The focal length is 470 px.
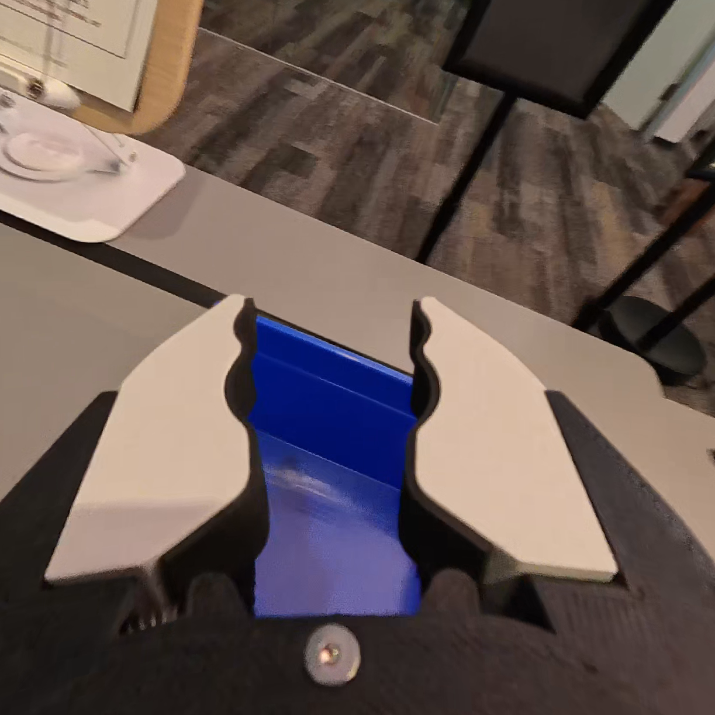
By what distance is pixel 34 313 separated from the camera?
342 mm

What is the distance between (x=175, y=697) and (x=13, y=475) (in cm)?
29.7

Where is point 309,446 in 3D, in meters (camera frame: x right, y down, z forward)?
(-0.034, 0.061, 0.338)

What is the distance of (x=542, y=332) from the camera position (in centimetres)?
51.6

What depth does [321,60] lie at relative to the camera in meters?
2.660

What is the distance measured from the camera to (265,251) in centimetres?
45.9

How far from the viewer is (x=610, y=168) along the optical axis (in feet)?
9.497

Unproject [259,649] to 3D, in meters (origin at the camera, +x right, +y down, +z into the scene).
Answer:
(-0.011, 0.031, 0.053)

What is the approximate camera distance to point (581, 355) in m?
0.514

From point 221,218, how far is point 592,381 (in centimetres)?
41.4

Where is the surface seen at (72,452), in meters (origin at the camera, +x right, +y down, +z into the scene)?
(-0.048, 0.016, 0.079)

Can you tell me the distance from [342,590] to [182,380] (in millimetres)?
246

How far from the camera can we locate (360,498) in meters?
0.335

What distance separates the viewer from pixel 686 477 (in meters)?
0.471

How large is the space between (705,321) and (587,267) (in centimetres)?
55.2

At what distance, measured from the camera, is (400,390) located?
281 mm
